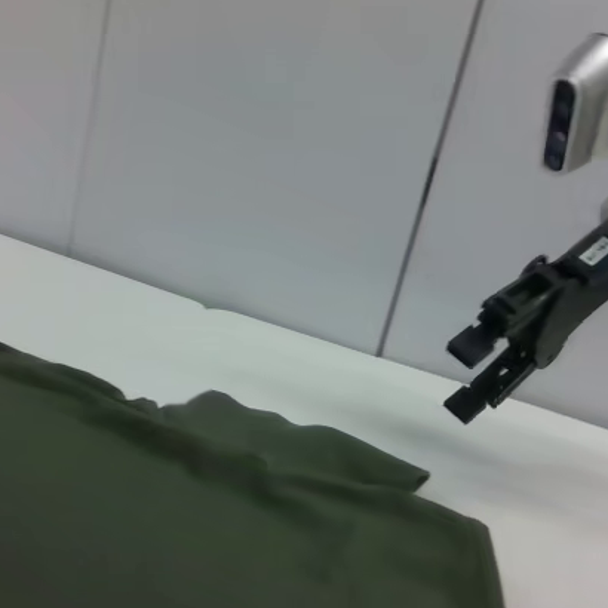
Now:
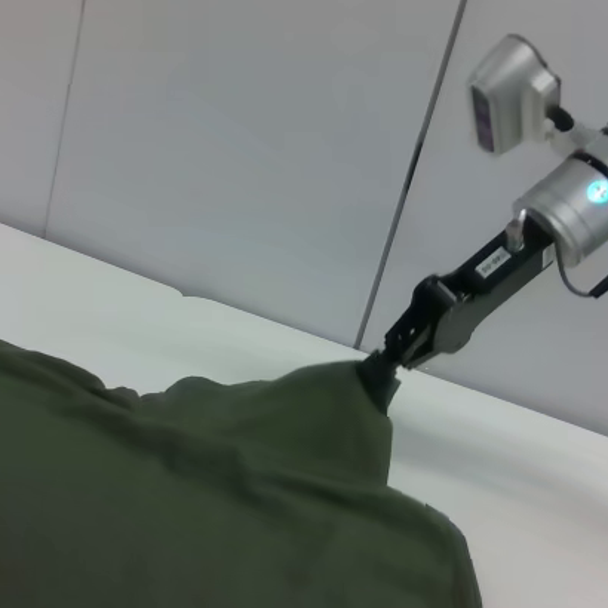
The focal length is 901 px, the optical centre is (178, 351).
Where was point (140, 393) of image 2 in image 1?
[160, 405]
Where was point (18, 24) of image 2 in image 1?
[39, 49]
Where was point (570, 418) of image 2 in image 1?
[594, 421]
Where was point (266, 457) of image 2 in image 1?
[286, 461]
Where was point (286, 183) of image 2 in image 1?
[304, 195]
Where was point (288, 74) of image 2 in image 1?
[303, 89]
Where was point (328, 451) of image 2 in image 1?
[349, 454]
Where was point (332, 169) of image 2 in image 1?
[349, 180]
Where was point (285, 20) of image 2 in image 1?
[298, 36]
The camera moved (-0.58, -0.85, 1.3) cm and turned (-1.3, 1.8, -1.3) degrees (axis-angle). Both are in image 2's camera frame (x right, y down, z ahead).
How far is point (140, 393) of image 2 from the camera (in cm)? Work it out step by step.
Match in image 1: (160, 405)
Lens distortion: small
Corrected for the turn = (160, 405) rotated by (1.3, -1.8, 1.3) degrees = (131, 384)
Disparity in x = 131 - 140 = -9 px, too small to triangulate
Depth by eye ~ 65.6 cm
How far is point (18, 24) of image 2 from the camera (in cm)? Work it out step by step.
Match in image 1: (39, 49)
Lens distortion: small
Corrected for the turn = (39, 49) rotated by (1.3, -1.8, 1.3) degrees = (16, 21)
Disparity in y = 21 - 24 = -3 px, too small to triangulate
Depth by eye ~ 98.7 cm
